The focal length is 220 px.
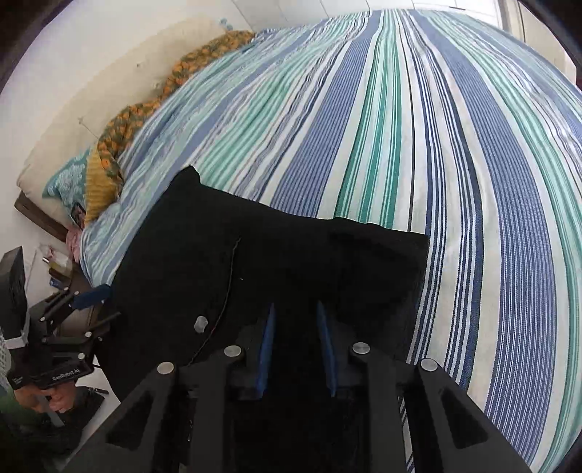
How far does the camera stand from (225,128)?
316 millimetres

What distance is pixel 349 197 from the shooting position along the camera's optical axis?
0.159 meters

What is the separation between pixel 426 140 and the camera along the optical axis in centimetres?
15.3

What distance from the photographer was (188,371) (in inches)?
2.54

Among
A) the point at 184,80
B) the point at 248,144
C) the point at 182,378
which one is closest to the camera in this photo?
the point at 182,378

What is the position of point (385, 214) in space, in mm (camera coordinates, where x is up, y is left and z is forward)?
(24, -61, 141)

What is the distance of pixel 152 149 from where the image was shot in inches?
20.77

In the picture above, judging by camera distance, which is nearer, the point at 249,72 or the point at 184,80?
the point at 249,72

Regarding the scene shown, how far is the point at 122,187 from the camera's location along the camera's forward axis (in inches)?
21.81

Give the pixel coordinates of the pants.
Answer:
(255, 262)

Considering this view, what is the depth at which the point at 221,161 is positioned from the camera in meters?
0.267

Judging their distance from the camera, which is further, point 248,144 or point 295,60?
point 295,60

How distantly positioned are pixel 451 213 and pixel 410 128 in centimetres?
9.9

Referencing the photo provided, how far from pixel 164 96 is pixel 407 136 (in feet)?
3.741

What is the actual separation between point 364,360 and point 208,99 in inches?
27.54

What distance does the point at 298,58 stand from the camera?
0.401m

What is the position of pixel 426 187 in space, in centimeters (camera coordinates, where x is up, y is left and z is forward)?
(4.5, -9.4, 13.6)

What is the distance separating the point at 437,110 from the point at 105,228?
0.717 metres
